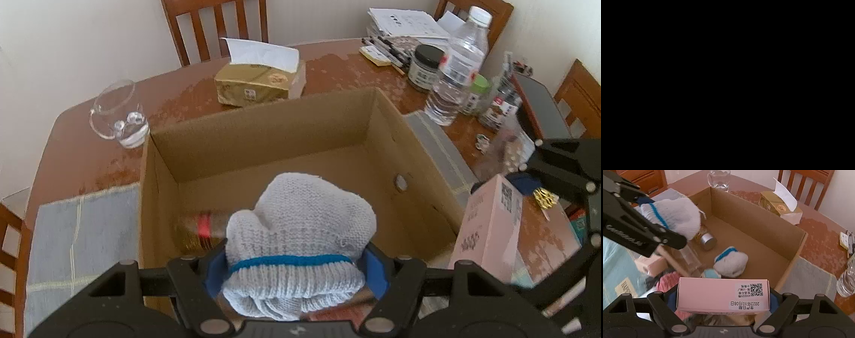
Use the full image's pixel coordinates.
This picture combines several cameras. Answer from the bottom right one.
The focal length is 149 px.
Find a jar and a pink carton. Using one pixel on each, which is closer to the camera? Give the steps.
Jar: at (706, 239), depth ≈ 34.9 cm
Pink carton: at (722, 296), depth ≈ 10.7 cm
Comparison: 10.7 < 34.9
Closer: pink carton
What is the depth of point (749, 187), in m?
0.607
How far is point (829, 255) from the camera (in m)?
0.373
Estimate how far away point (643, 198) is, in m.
0.179
